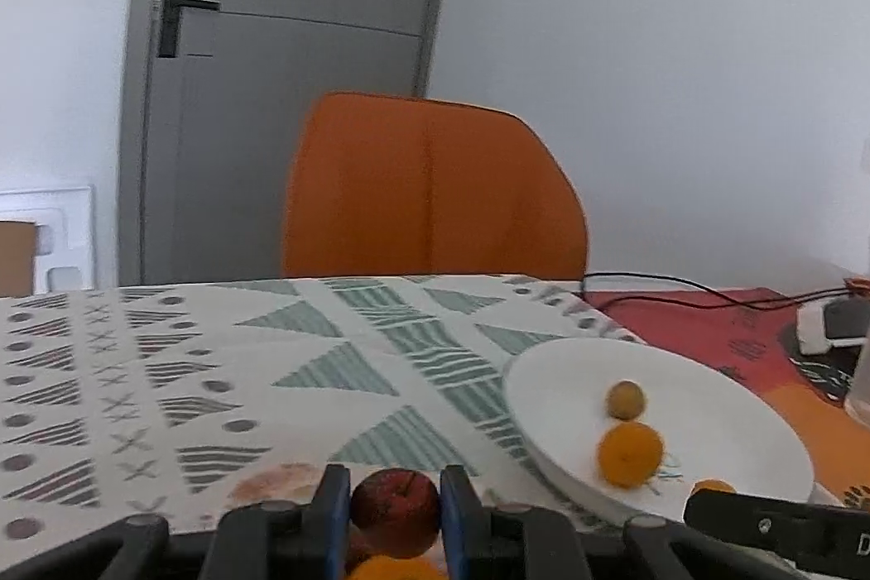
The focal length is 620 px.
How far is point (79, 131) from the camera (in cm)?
140.1
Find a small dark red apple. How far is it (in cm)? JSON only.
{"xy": [395, 509], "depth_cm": 12.7}
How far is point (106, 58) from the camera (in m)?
1.349
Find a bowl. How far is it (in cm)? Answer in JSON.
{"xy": [735, 443], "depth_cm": 36.6}
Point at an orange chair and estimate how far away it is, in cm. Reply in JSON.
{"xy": [434, 190], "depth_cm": 87.7}
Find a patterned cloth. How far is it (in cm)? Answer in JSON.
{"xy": [31, 376], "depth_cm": 34.3}
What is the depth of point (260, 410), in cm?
35.3
